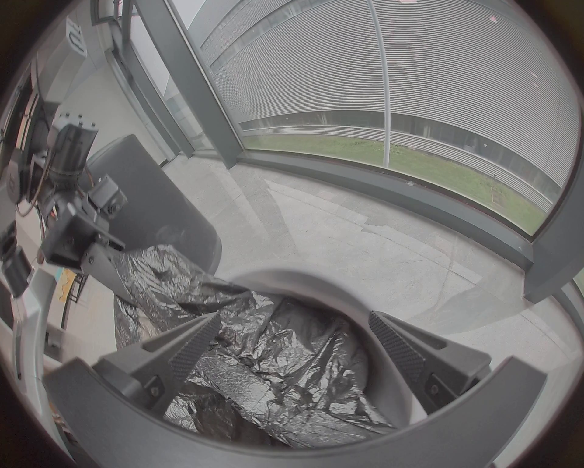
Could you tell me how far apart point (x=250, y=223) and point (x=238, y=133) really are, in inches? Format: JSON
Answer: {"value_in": 25.7}
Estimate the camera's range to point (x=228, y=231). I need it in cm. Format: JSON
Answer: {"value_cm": 56.3}
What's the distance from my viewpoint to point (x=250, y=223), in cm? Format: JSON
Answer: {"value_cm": 55.0}
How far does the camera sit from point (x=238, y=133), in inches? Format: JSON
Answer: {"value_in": 32.3}
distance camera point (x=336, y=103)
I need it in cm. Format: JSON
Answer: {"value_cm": 38.0}
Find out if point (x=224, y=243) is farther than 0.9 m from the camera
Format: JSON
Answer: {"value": false}
